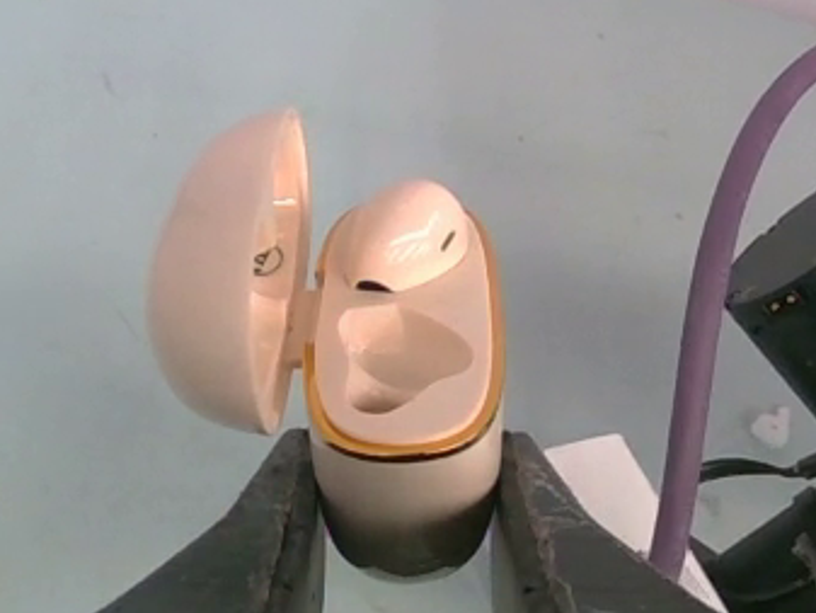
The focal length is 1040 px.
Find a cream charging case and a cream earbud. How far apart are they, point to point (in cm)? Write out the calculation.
Cream charging case: pixel (395, 352), depth: about 12.0 cm
Cream earbud: pixel (410, 228), depth: about 12.6 cm
Offset across the image: about 1.5 cm
Depth offset = 12.6 - 12.0 = 0.6 cm
Straight-line distance = sqrt(offset across the image^2 + depth offset^2) = sqrt(1.5^2 + 0.6^2) = 1.6 cm
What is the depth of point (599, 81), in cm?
65.5
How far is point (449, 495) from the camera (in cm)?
11.4
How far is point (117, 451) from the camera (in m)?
0.40
